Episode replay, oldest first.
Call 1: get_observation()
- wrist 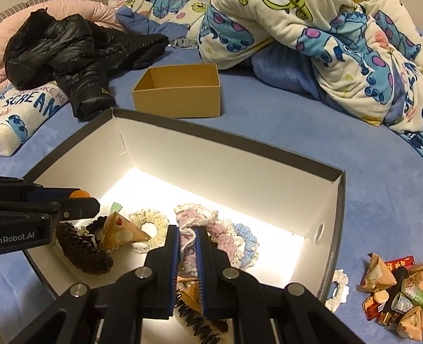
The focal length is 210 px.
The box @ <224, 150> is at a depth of 0.225 meters.
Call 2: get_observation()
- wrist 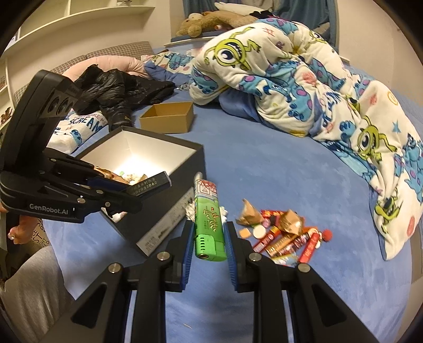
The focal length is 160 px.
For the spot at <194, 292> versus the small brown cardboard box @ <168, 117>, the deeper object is the small brown cardboard box @ <168, 117>.
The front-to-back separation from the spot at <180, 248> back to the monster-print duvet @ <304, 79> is 0.385 meters.
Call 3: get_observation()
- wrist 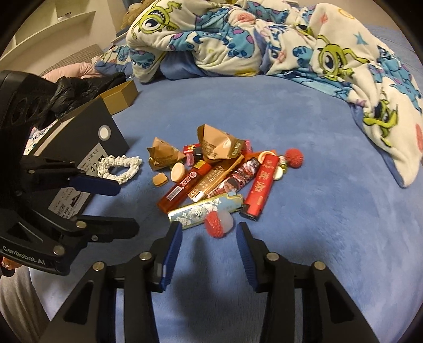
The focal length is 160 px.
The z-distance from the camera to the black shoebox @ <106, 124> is 0.224 meters.
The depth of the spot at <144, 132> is 0.318 meters.
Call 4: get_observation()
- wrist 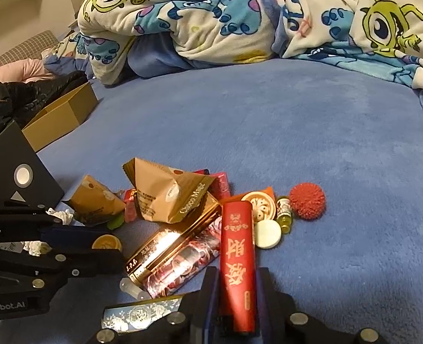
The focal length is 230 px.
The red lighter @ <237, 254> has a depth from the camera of 0.115 meters.
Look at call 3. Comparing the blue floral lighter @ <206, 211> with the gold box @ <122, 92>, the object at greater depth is the gold box.
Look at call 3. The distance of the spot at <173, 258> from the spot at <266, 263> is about 0.052 meters.
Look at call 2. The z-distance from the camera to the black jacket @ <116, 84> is 0.663 meters.
